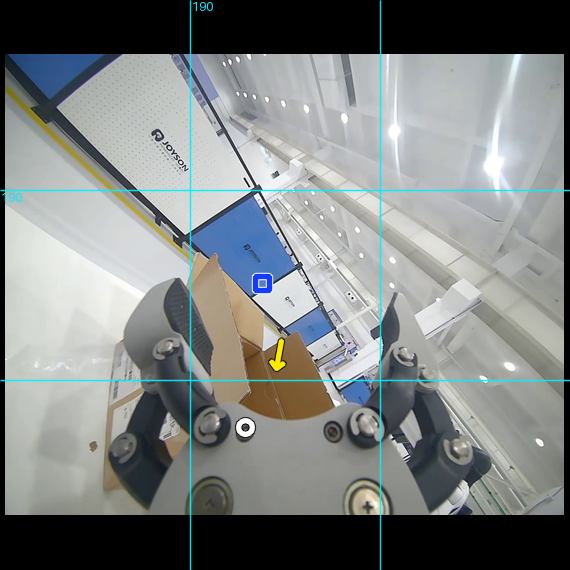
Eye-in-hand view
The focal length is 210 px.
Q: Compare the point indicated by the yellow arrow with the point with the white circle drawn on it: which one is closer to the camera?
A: The point with the white circle drawn on it.
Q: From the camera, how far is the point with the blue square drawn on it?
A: Approximately 3.47 m.
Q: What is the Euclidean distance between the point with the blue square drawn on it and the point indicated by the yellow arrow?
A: That's roughly 2.95 m.
